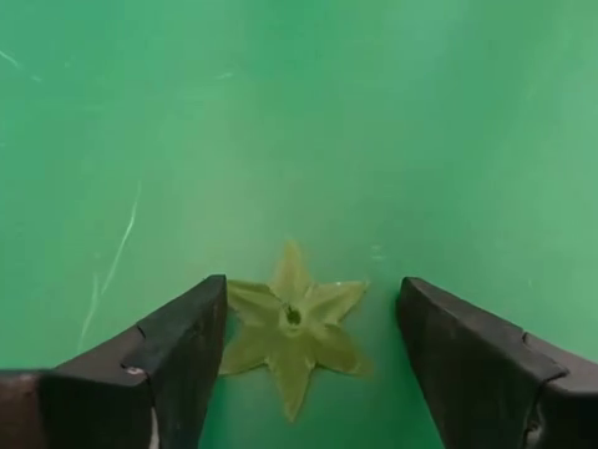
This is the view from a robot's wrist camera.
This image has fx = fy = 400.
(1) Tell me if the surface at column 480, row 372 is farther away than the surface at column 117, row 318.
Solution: No
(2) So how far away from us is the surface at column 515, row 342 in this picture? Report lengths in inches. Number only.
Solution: 2.9
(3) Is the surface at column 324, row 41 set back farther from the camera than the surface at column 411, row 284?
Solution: Yes
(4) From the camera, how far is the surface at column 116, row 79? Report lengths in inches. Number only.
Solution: 5.4
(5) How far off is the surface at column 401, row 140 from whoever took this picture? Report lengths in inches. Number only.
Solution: 5.1
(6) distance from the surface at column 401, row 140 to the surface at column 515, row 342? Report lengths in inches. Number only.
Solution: 2.9
